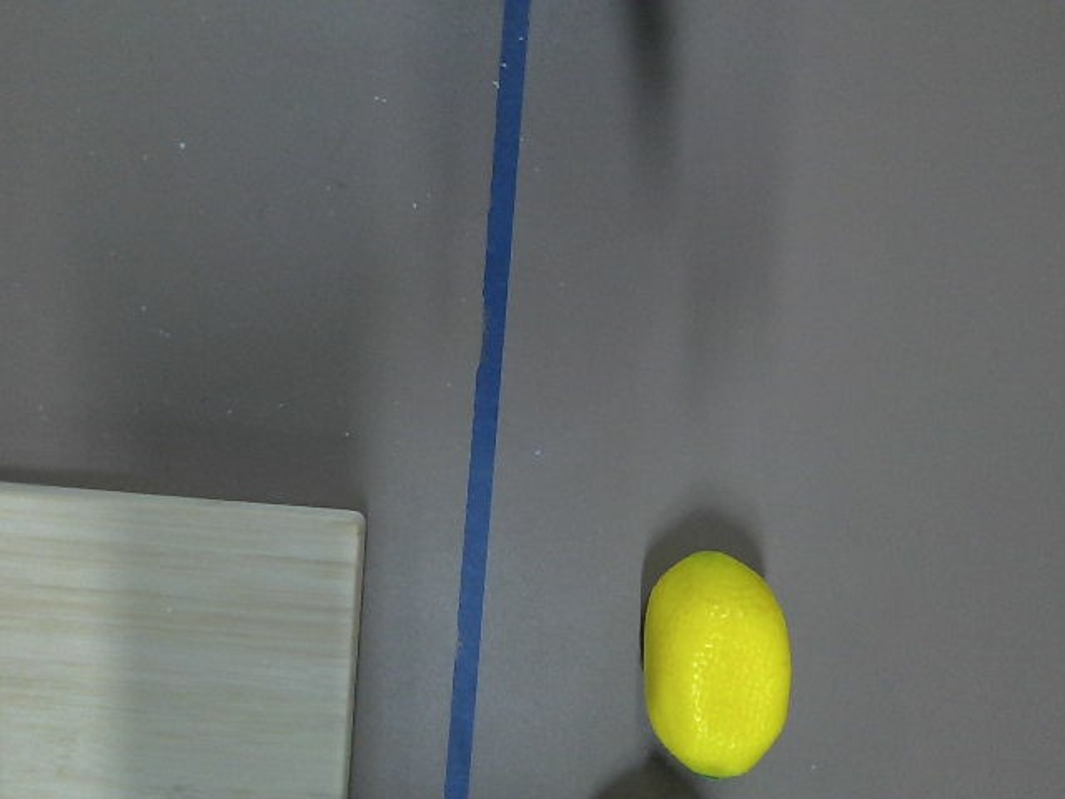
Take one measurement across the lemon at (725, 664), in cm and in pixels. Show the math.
Real size ≈ 5.4 cm
Edge pixels: (644, 664), (789, 664)
Size in pixels = 789 - 644 = 145 px
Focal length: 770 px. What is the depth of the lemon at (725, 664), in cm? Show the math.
Distance from the camera = focal length × real size / size in pixels = 770 × 5.4 / 145 = 28.7 cm
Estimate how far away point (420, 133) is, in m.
0.303
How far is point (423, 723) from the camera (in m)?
0.325
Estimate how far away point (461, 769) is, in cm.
32.7
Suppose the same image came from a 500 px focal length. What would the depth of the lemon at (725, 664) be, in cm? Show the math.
Distance from the camera = focal length × real size / size in pixels = 500 × 5.4 / 145 = 18.6 cm
